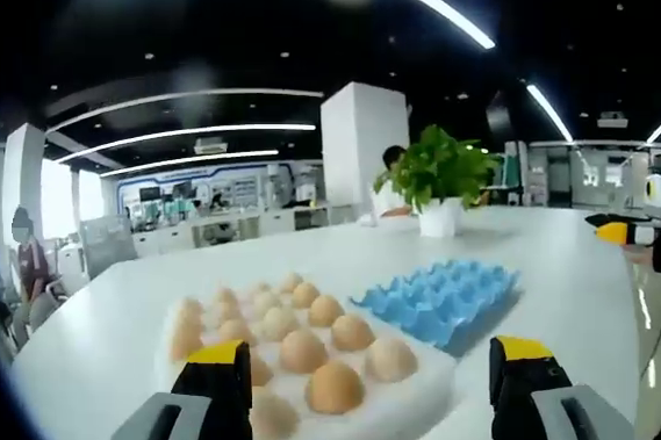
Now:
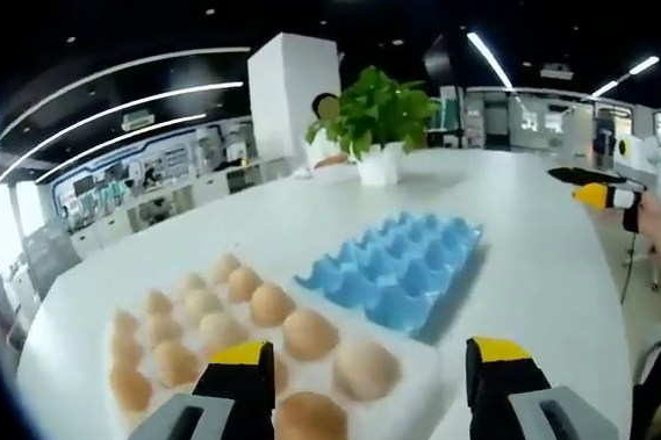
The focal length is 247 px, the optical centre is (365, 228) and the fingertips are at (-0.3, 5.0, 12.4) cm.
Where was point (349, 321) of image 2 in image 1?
[386, 329]
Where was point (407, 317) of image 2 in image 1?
[435, 336]
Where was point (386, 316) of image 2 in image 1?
[418, 332]
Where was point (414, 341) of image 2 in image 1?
[434, 349]
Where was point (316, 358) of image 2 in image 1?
[355, 350]
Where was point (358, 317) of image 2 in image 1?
[394, 328]
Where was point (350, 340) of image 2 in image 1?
[383, 343]
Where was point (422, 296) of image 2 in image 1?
[450, 321]
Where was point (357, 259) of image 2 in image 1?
[403, 290]
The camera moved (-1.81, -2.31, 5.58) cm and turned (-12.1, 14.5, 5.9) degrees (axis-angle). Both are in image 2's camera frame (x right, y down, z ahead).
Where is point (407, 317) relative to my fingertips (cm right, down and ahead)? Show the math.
Same point in image 1: (435, 336)
Lens distortion: too large to triangulate
Depth ≈ 19.5 cm
Right of the camera ≈ 3.5 cm
Down from the camera ≈ 7.5 cm
Offset = (right, down, depth) - fingertips = (3.5, 7.5, 19.5) - (-0.3, 5.0, 12.4) = (3.8, 2.5, 7.1) cm
Between the fingers? no
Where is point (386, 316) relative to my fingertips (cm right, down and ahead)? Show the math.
Same point in image 1: (418, 332)
Lens distortion: too large to triangulate
Depth ≈ 20.3 cm
Right of the camera ≈ 1.8 cm
Down from the camera ≈ 7.6 cm
Offset = (right, down, depth) - fingertips = (1.8, 7.6, 20.3) - (-0.3, 5.0, 12.4) = (2.1, 2.6, 7.9) cm
Between the fingers? no
